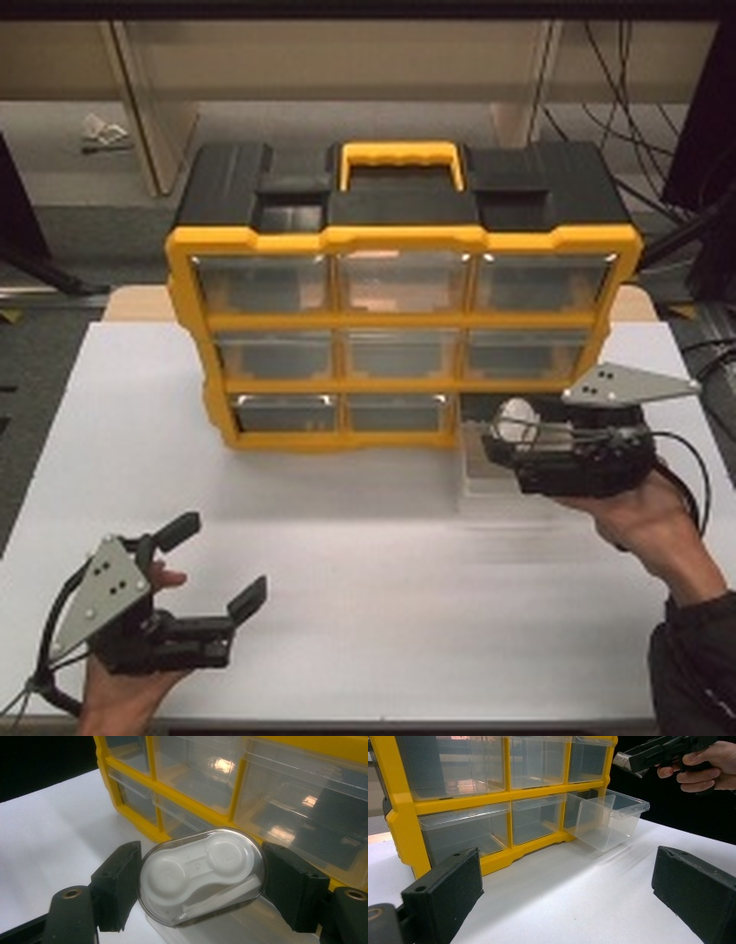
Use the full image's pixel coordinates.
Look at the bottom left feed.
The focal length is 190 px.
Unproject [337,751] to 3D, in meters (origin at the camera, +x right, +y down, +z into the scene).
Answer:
(0.085, -0.049, 0.104)

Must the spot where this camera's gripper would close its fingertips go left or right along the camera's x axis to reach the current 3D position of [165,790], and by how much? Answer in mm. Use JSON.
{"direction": "left", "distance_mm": 32}

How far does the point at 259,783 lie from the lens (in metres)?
0.154

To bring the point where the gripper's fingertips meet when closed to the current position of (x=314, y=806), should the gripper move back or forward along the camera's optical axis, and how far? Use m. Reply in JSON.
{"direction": "forward", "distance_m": 0.019}

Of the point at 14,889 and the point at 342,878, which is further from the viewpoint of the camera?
the point at 14,889

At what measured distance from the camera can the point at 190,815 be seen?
229 mm

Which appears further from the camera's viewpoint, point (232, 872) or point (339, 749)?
point (339, 749)

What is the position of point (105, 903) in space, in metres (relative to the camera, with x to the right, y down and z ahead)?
(-0.026, 0.022, 0.063)

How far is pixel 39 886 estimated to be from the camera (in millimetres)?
280

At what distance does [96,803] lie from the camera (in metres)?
0.422

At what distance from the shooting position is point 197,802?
0.220 metres

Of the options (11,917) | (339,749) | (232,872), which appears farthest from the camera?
(11,917)

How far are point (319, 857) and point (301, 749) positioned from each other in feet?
0.272

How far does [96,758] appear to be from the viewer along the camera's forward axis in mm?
524

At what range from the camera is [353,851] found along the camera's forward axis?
127 mm

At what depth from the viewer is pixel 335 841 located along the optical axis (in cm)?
13.2

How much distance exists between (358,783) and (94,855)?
13.21 inches

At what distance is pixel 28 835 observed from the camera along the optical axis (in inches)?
13.89

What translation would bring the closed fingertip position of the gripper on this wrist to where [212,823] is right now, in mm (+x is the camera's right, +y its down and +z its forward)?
(23, -24, 98)

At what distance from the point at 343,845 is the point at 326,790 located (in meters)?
0.042

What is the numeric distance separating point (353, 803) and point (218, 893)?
4.31 inches

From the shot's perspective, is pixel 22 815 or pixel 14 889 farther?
pixel 22 815

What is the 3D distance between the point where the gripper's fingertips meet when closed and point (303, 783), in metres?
0.089

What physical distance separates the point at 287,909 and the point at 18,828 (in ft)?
1.544

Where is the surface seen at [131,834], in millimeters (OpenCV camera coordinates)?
(-98, -10, 354)

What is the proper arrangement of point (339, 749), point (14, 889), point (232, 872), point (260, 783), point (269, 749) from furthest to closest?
point (14, 889) → point (260, 783) → point (269, 749) → point (339, 749) → point (232, 872)

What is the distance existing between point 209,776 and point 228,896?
0.145 m
